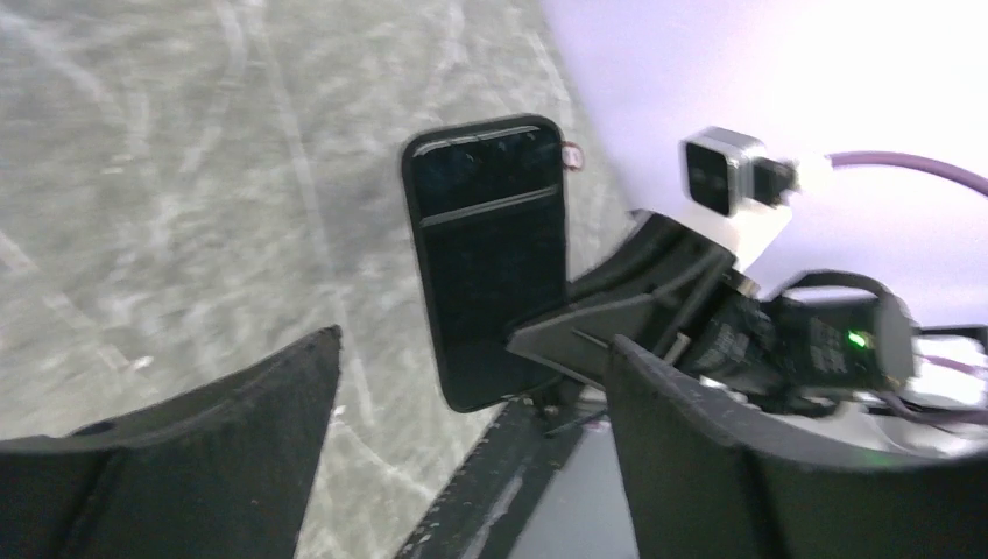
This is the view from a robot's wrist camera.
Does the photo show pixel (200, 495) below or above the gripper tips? Below
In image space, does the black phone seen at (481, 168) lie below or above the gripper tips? Above
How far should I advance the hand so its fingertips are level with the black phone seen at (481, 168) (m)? About 0.094 metres
